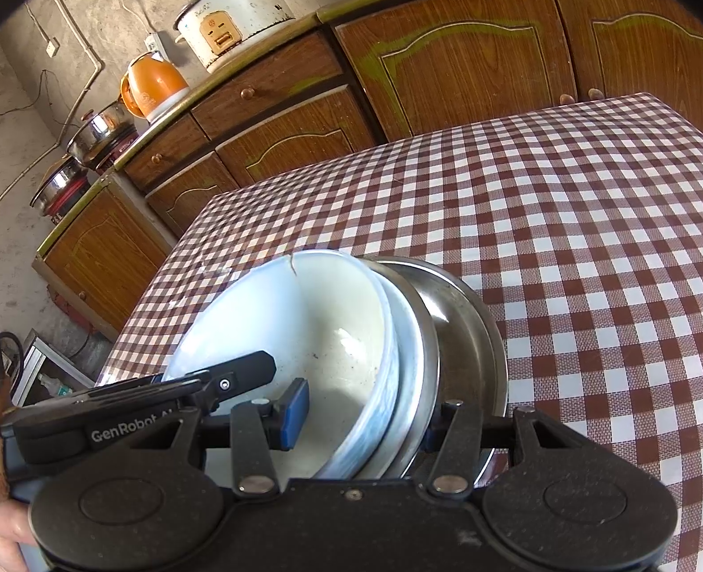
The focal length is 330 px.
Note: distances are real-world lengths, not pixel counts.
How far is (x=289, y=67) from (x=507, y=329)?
1.885ft

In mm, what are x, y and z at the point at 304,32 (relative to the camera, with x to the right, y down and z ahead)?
(-81, -445, 452)

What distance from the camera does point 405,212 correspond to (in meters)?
0.325

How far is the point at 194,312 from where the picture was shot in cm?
37.9

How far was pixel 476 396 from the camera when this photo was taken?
5.66 inches

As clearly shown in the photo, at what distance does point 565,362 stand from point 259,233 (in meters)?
0.387

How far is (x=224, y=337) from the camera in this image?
161 mm

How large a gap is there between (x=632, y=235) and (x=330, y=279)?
9.31 inches

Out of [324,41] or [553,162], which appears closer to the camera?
[553,162]

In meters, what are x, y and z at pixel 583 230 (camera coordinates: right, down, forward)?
(0.185, -0.048, 0.215)

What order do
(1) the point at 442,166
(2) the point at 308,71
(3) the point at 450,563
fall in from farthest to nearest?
(2) the point at 308,71, (1) the point at 442,166, (3) the point at 450,563

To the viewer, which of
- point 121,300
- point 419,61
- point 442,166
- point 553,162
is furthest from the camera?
point 121,300

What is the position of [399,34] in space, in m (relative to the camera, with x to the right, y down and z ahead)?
(0.076, -0.403, 0.415)

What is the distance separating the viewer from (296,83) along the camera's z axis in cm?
53.3

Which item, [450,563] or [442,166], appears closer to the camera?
[450,563]

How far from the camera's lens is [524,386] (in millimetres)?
165

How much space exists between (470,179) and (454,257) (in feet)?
0.370

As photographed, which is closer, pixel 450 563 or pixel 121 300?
pixel 450 563

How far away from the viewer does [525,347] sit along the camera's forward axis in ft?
0.592

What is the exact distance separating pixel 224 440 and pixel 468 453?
0.065 m

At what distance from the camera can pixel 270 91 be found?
1.822 ft

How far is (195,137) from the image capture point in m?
0.672

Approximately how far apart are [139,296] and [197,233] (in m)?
0.650
